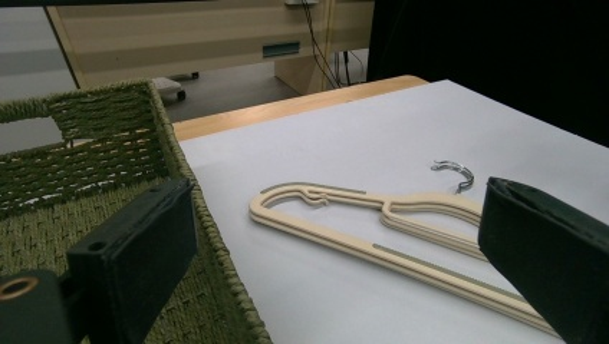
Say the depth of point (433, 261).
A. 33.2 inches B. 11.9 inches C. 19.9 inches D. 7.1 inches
B. 11.9 inches
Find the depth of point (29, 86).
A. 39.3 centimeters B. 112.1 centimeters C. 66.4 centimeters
B. 112.1 centimeters
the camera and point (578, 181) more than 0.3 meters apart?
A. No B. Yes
B. Yes
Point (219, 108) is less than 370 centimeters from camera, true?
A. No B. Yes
B. Yes
